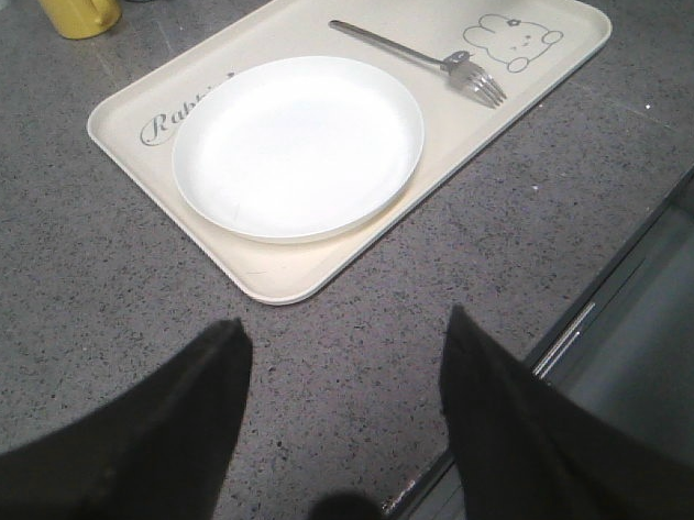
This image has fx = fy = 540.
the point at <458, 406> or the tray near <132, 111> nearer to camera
point at <458, 406>
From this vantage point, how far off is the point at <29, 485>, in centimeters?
6.3
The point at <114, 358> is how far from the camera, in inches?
13.0
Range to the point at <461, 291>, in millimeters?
330
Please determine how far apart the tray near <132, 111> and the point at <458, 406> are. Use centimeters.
42.7
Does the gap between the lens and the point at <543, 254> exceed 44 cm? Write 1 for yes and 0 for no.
0
